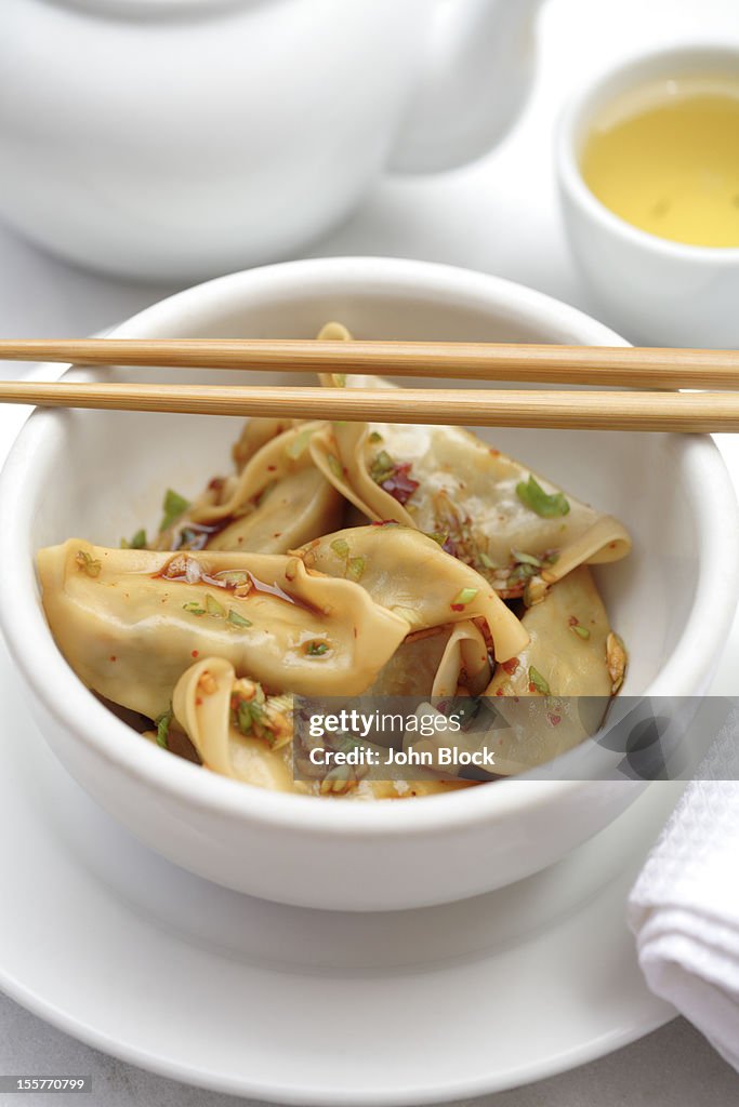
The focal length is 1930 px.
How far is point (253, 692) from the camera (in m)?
0.372
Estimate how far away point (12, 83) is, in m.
0.467
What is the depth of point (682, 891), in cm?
34.9
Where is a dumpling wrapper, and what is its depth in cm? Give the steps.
Pixel: (168, 636)
Opposite edges: (44, 609), (400, 639)
Apparent size = sqrt((400 - 44)^2 + (639 - 609)^2) = 357 px
Real size ≈ 7.0 cm
Distance from the camera = focal length * real size / apparent size = 1930 * 7.0 / 357 = 37.8 cm
